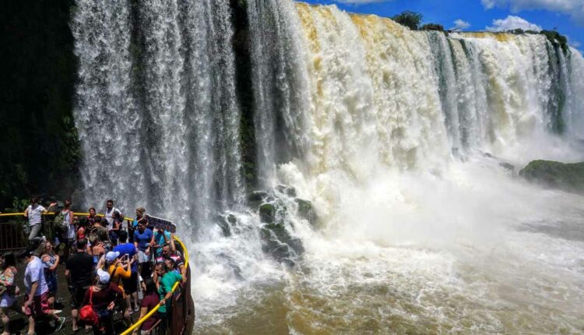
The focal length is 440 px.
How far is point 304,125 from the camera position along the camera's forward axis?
55.0 feet

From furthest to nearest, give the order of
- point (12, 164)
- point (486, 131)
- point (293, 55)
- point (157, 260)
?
point (486, 131)
point (293, 55)
point (12, 164)
point (157, 260)

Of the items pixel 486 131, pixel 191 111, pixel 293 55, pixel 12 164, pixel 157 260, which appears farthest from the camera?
pixel 486 131

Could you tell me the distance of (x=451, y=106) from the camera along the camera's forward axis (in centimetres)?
2684

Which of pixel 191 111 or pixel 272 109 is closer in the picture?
pixel 191 111

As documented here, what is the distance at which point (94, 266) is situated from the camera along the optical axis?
6793 mm

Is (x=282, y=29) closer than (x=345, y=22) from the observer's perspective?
Yes

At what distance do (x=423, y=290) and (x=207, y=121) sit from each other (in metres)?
8.21

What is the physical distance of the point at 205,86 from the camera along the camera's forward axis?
13922 mm

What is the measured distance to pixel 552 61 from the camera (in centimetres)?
3397

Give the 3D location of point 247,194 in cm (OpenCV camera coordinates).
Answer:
(-156, 93, 1532)

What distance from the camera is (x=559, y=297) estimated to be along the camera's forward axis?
39.0ft

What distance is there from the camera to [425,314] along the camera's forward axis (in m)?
10.6

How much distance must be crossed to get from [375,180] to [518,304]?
8961mm

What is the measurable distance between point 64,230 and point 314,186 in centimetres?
962

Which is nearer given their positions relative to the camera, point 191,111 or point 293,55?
point 191,111

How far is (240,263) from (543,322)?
7.89m

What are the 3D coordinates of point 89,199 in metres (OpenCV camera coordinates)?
(-5.37, 0.84, 11.71)

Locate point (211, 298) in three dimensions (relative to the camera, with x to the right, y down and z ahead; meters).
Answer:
(-2.04, 3.33, 11.17)

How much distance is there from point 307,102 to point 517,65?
21301 millimetres

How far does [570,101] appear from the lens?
36.6 metres

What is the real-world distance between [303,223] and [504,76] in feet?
72.8

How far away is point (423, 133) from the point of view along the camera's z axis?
23.2 metres
